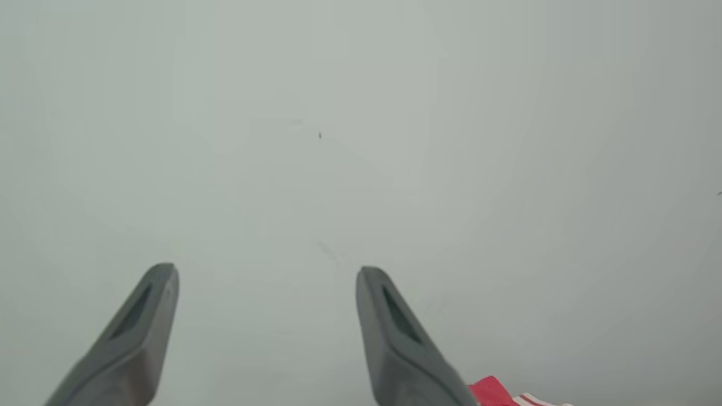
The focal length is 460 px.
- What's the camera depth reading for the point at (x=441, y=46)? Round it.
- 60cm
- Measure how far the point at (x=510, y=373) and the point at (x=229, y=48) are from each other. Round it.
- 63cm
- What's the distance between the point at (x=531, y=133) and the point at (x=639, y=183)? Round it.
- 16cm
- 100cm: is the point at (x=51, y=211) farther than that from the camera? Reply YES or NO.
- NO
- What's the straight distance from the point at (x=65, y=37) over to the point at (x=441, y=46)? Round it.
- 47cm
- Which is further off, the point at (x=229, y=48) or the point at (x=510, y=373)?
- the point at (x=510, y=373)
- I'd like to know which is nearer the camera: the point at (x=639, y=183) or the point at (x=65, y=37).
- the point at (x=65, y=37)
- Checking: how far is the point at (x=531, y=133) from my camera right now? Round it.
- 64cm
